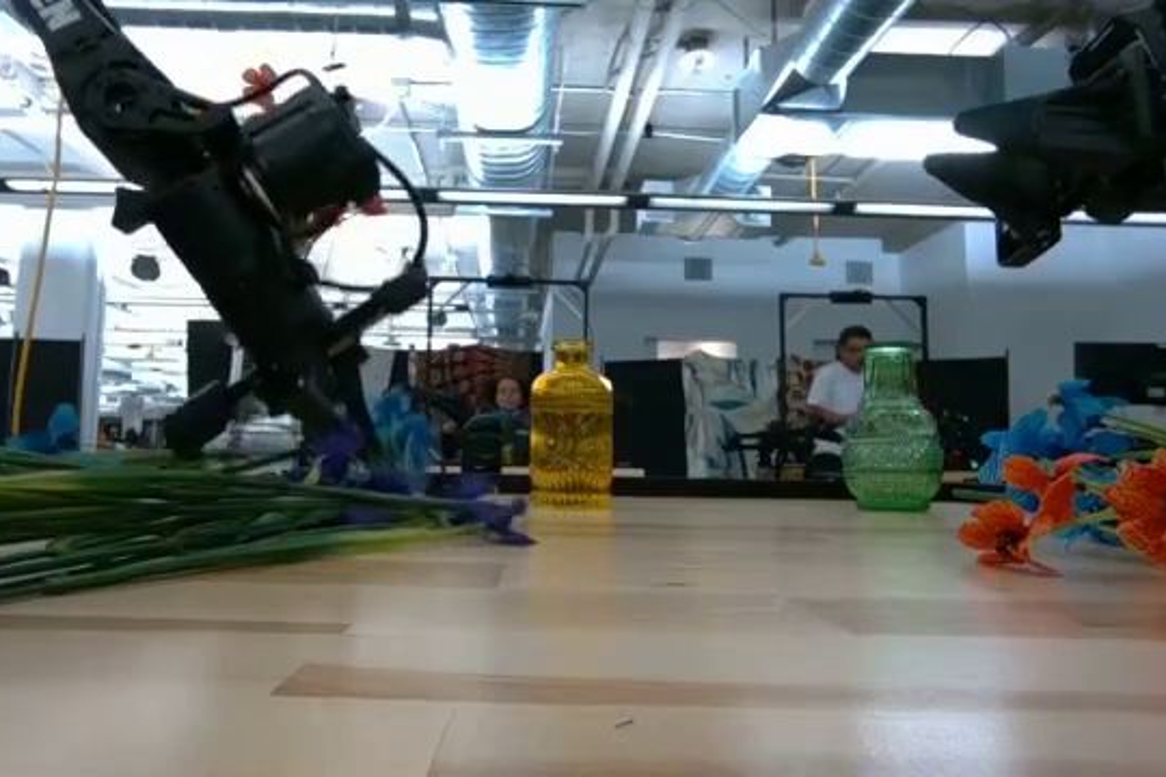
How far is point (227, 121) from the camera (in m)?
0.409
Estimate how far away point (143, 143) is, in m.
0.405
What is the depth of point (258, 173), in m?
0.425
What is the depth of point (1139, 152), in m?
0.330
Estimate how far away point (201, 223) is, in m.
0.408
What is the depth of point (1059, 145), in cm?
34.8
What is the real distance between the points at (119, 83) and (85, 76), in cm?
2.1
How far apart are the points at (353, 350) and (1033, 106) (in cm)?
40.0
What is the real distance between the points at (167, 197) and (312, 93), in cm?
11.2
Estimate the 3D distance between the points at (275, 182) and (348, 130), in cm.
5.5
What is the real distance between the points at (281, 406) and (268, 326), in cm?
5.0
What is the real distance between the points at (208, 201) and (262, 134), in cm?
5.5
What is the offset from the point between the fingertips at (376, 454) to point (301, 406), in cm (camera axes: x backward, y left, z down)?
4.5, 3.8, -3.4
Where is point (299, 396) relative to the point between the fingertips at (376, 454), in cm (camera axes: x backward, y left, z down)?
4.9, 3.8, -4.1
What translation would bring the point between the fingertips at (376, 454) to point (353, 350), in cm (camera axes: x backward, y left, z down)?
3.1, 0.9, -7.0
